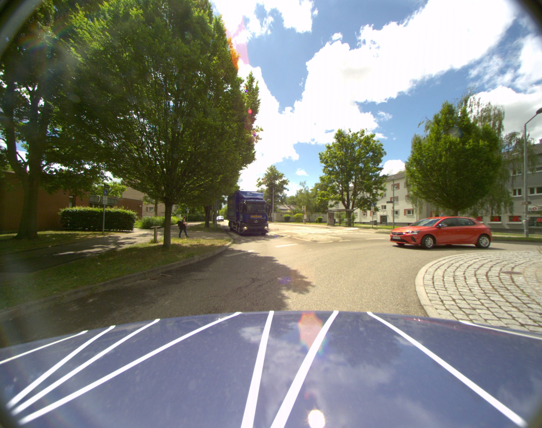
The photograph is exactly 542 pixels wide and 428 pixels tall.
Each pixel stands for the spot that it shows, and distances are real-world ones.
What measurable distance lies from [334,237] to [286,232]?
582cm

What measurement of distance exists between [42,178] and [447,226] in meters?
19.5

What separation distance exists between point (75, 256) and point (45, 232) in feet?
34.9

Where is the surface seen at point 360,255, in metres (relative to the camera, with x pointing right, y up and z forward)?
(3.76, -1.67, 8.08)

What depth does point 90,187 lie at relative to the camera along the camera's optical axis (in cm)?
1207

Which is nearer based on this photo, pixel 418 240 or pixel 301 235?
pixel 418 240

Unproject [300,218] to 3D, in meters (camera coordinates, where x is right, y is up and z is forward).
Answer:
(6.48, -0.46, 43.74)

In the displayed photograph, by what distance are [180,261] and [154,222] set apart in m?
15.7

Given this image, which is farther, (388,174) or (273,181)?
(273,181)

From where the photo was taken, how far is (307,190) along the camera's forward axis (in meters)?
53.4

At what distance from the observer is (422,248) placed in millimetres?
9491

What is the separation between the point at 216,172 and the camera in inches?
254

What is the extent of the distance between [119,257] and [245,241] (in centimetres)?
727

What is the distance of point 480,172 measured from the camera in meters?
14.6

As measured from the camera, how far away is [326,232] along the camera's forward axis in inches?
796

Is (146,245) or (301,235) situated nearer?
(146,245)

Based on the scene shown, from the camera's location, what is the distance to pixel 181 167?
6.61 meters

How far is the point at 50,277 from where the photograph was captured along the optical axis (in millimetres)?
4886

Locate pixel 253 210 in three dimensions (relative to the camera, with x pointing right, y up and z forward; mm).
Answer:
(-1676, 519, 17207)

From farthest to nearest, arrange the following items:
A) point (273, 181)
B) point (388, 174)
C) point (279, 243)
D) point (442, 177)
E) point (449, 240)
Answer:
point (273, 181)
point (388, 174)
point (442, 177)
point (279, 243)
point (449, 240)

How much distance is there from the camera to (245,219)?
15.5 metres

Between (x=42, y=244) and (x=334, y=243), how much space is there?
15.3 meters

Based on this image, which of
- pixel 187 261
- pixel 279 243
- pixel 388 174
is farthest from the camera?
pixel 388 174
